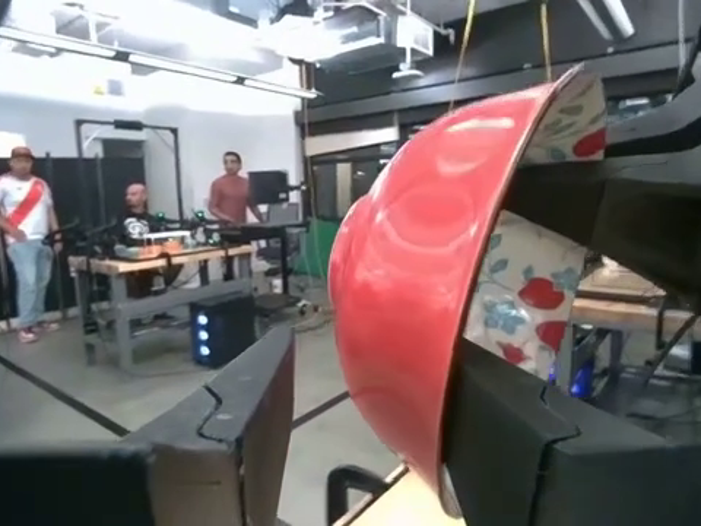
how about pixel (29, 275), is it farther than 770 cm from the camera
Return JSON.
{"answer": false}
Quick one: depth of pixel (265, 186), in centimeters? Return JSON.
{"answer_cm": 473.6}
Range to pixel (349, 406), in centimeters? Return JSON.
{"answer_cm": 302.9}
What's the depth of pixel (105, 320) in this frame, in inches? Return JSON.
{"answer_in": 139.2}
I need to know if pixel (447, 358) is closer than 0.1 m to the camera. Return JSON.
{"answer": true}
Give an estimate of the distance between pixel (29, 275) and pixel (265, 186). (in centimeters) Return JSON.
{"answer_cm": 229.6}
